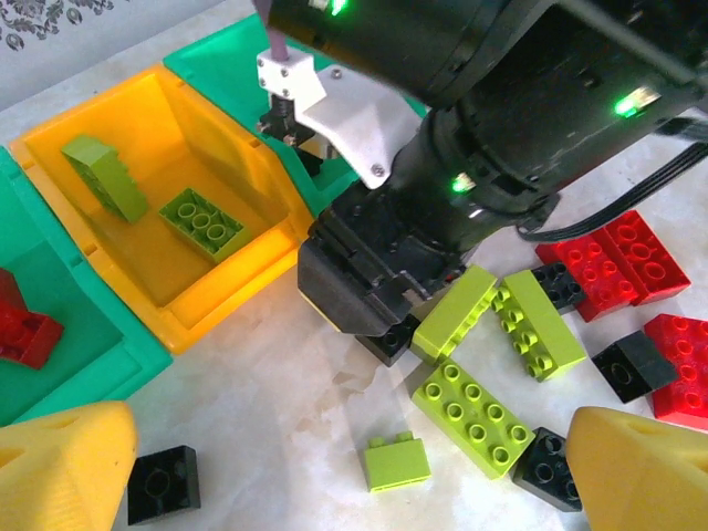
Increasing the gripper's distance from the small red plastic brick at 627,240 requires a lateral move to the left.
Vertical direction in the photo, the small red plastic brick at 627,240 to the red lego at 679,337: down.
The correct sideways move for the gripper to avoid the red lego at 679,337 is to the left.
